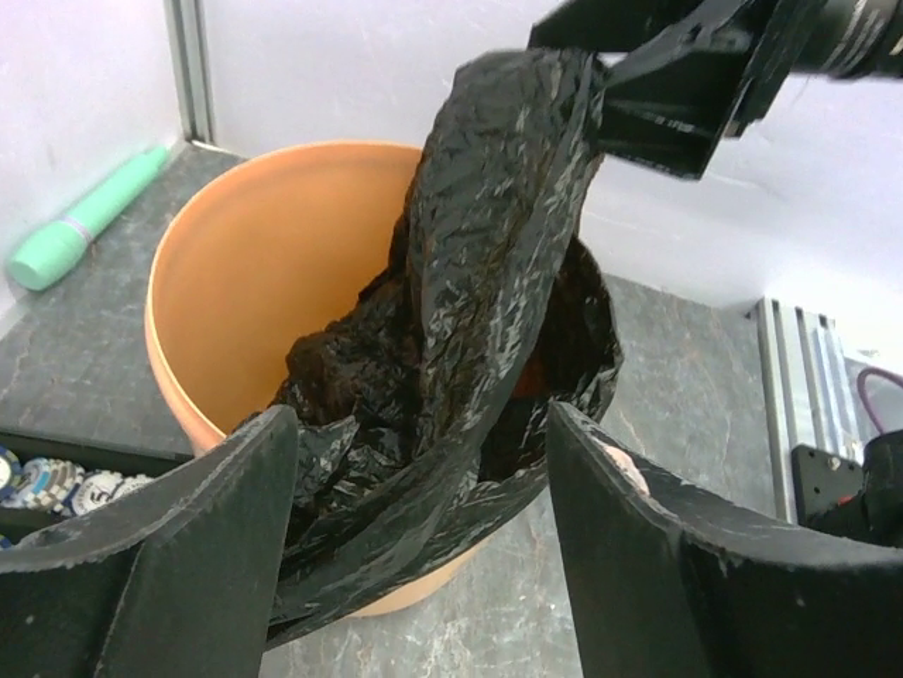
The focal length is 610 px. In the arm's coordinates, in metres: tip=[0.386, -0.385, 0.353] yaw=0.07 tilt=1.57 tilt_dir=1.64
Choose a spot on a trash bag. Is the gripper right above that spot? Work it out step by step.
Trash bag: at (423, 382)
Going straight down, the gripper lands at: (397, 513)
Error right in the image ≈ 0.010 m
Error up in the image ≈ 0.055 m
Image right, in the arm's axes = (cos(yaw), sin(yaw)) = (cos(0.07), sin(0.07)) = (0.998, 0.070)
Image up, in the arm's axes = (-sin(yaw), cos(yaw)) = (-0.070, 0.998)
Move = error right × image right + error up × image up = 0.010 × (0.998, 0.070) + 0.055 × (-0.070, 0.998) = (0.006, 0.056) m
Goal = tip + move = (0.386, -0.385) + (0.006, 0.056) = (0.392, -0.329) m
Distance to move = √(0.006² + 0.056²) = 0.056 m
Lined up (within 0.02 m)? 0.056 ≥ 0.02, so no
